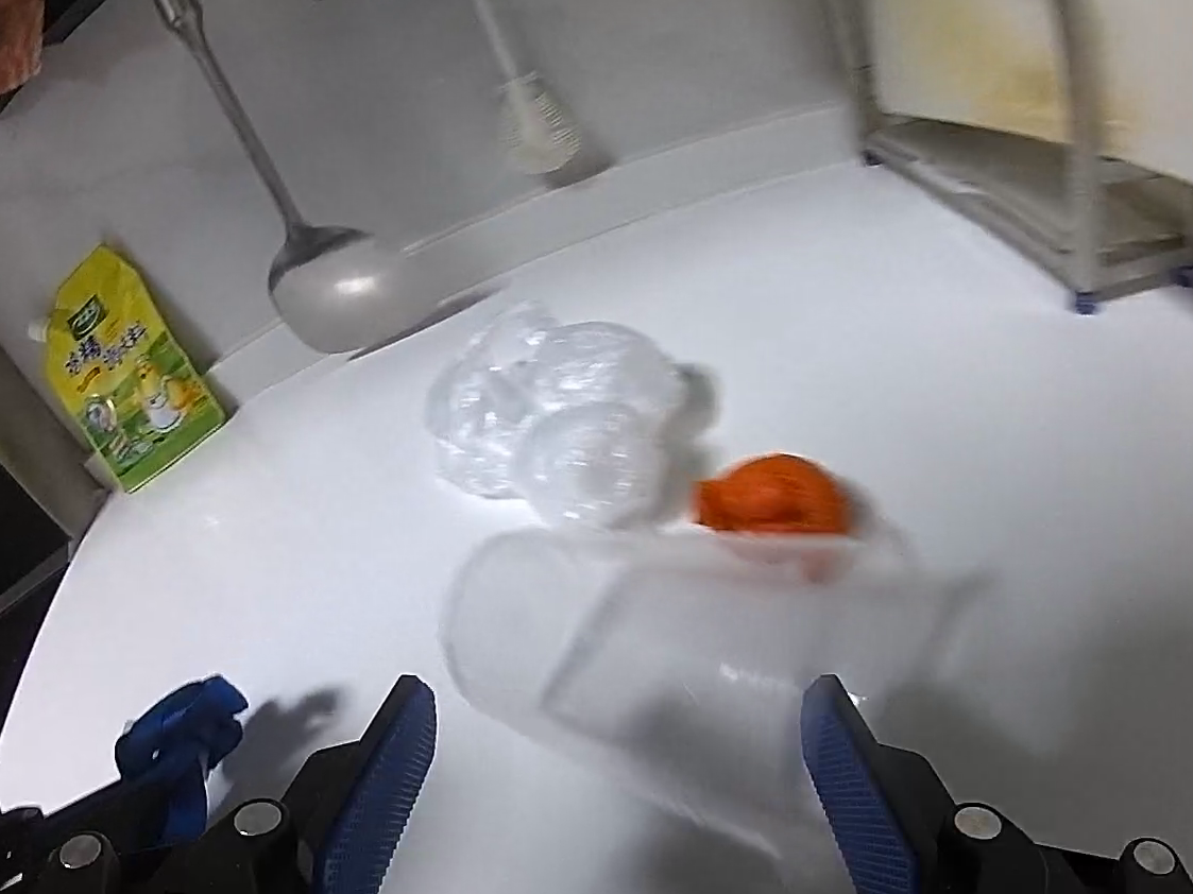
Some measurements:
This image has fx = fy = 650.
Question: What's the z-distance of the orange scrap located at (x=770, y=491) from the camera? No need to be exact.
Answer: About 16 cm.

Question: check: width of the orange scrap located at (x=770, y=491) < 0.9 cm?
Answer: No.

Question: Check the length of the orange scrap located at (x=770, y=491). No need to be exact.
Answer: About 4 cm.

